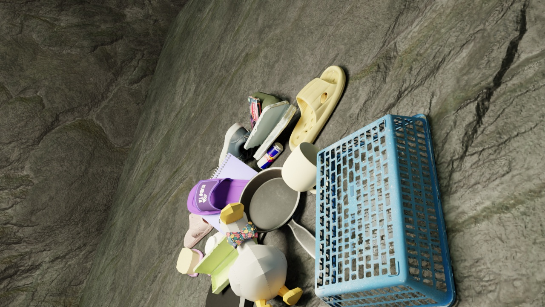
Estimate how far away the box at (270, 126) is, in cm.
114.4
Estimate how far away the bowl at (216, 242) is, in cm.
120.4
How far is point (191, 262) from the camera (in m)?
1.296
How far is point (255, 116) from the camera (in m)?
1.252
